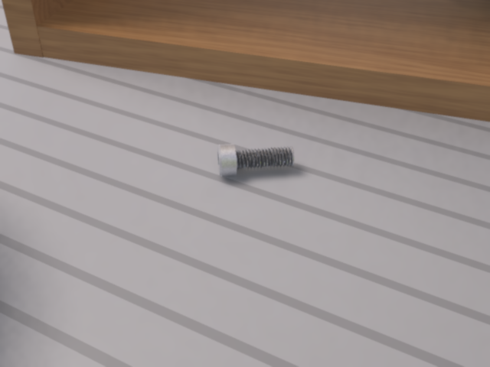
the spot at column 274, row 2 further from lens than the bolt seen at column 251, row 158
Return a boolean.
Answer: True
So how far away from us is the spot at column 97, row 182 in this picture? [inches]
Answer: Approximately 9.1 inches.
The bolt seen at column 251, row 158 and the spot at column 137, row 194: distance? [inches]
Answer: Approximately 1.8 inches.
I need to know which is nearer the camera, the spot at column 189, row 272 or the spot at column 470, row 14.
Answer: The spot at column 189, row 272.
From this vantage point, how far off is the spot at column 137, row 194? [inches]
Answer: Approximately 8.9 inches.
Along the viewing direction, how far away is the spot at column 62, row 53? [inches]
Answer: Approximately 12.3 inches.
